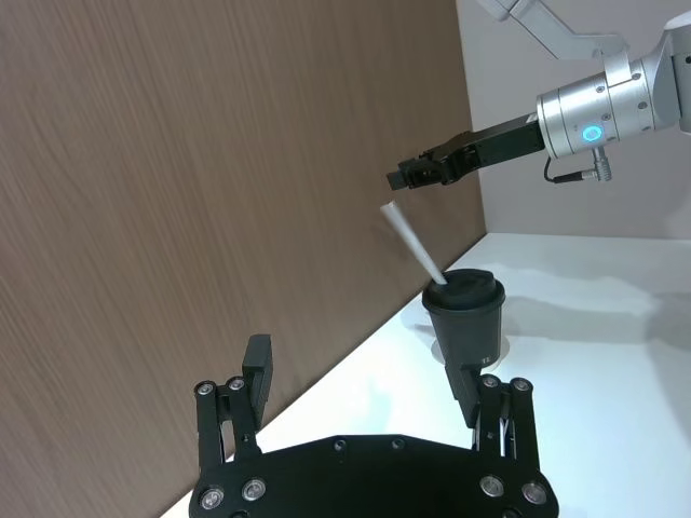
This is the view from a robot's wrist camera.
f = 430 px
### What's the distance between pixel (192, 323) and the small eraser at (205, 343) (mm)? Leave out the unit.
Not in view

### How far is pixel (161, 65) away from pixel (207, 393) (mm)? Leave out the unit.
331

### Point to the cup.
(466, 315)

